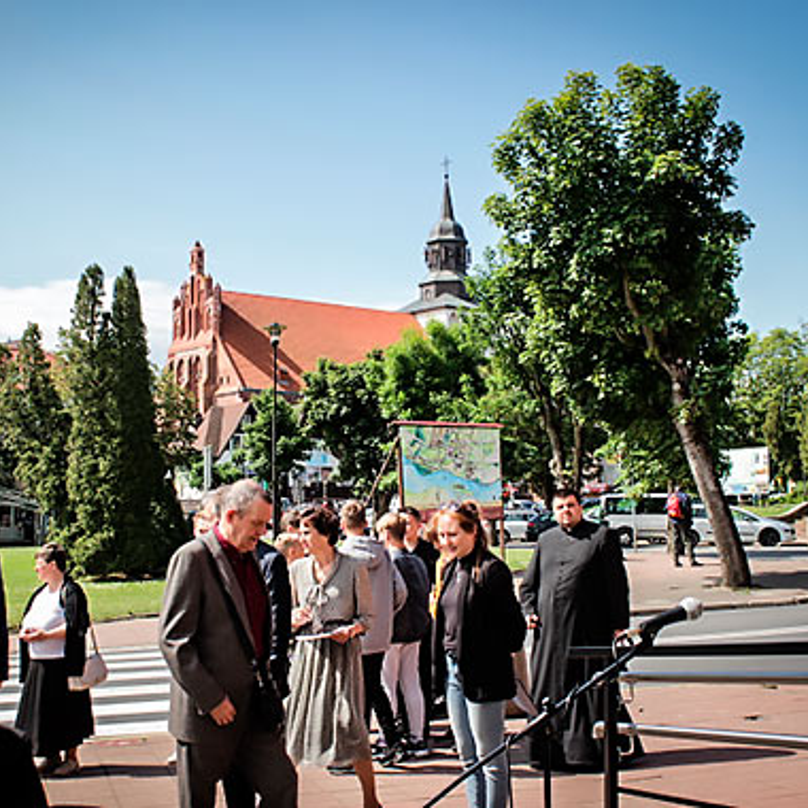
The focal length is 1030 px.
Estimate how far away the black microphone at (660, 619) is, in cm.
371.9
